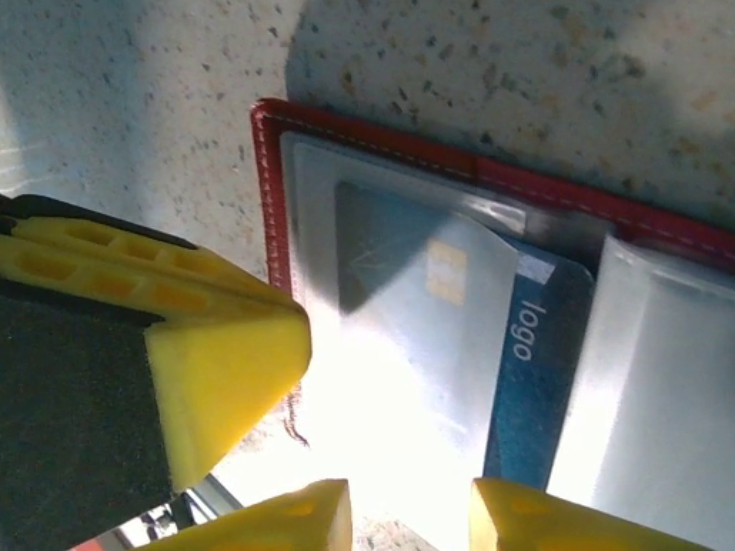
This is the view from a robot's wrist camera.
Up/down (gripper camera) from the gripper axis to the blue card at (x=531, y=378)	up
L/R of the blue card at (x=531, y=378) w.r.t. gripper	right
lateral and vertical TCP move to the pale card at (x=400, y=350)	left 2 mm; up 10 mm
the blue card at (x=531, y=378) depth	96 mm
